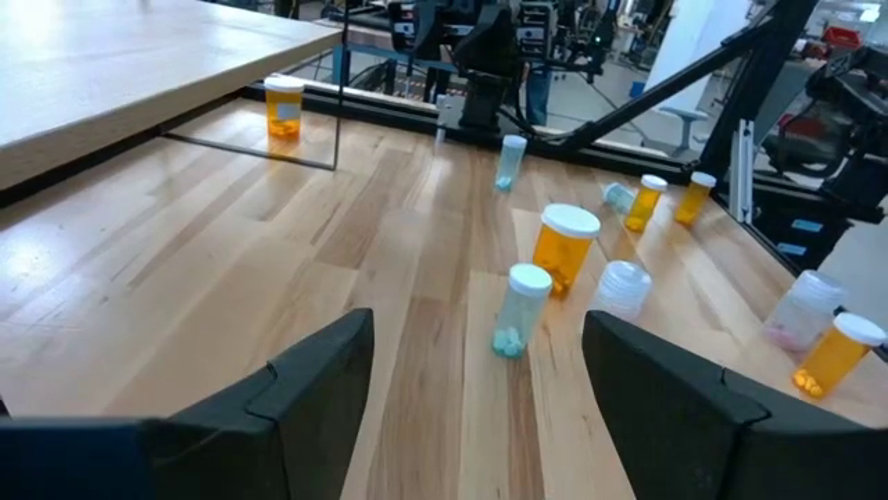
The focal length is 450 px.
Does the orange pill bottle seen at (572, 227) lie closer than 0.6 m to the tips of the claw? (Y/N)

Y

Ignoring left-right and up-down, how far ahead of the fingers along the gripper's pointing direction is the slim orange bottle seen at (655, 185)? (in meters) Round it.

0.39 m

Exercise: find the lateral displacement from the fingertips to the slim orange bottle seen at (655, 185). (in meters) Round it.

Right: 0.21 m

